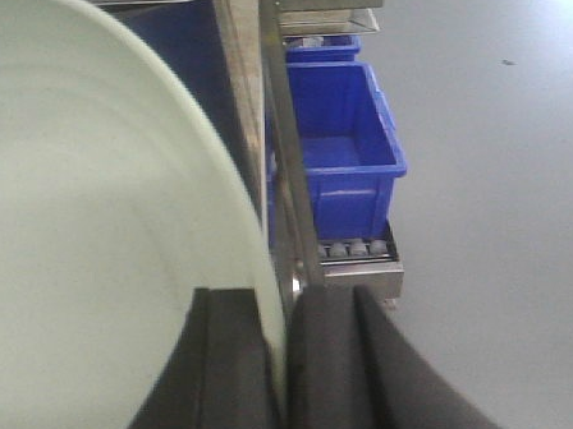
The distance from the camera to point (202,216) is 13.5cm.
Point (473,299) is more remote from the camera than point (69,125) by 112.7cm.
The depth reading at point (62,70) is 15.3cm.
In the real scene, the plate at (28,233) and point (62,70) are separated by 4.3cm, point to point.
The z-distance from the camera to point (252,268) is 11.5cm.
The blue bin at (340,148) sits 135.1cm from the camera.
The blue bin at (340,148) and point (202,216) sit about 123.1cm from each other.
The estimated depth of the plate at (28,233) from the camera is 16.6cm.
